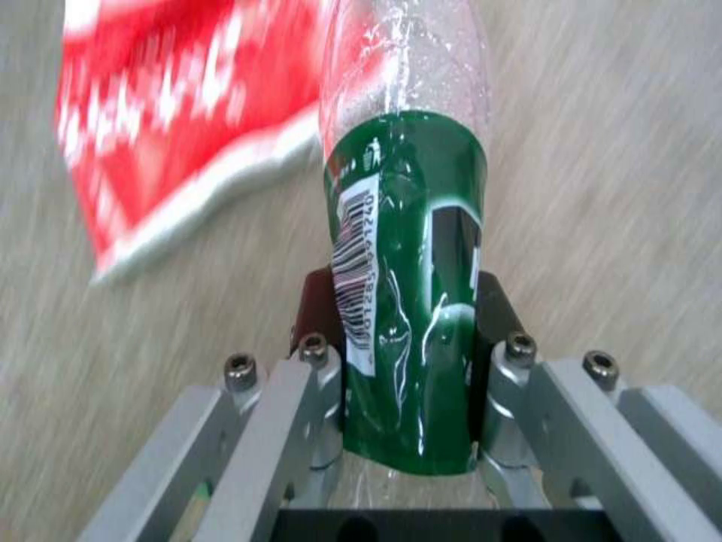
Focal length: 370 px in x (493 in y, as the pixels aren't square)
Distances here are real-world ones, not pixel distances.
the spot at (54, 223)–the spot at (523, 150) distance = 237 millimetres
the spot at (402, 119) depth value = 95 millimetres
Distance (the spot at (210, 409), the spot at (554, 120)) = 228 millimetres
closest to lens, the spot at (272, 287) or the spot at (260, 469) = the spot at (260, 469)
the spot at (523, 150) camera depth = 212 millimetres
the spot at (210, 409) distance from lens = 75 millimetres
